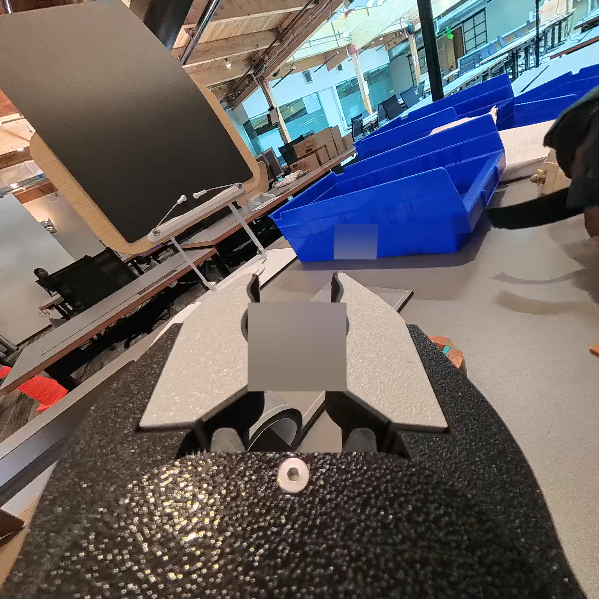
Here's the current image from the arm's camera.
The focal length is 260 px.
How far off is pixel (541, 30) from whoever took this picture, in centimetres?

approximately 370.5 centimetres

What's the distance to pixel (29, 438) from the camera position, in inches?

approximately 15.0 inches

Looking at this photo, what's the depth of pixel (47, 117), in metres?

approximately 0.415 metres

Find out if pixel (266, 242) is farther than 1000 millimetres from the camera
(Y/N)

Y

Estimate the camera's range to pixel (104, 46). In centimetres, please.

approximately 47.1 centimetres

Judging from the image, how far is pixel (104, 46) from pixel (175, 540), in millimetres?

approximately 744 millimetres

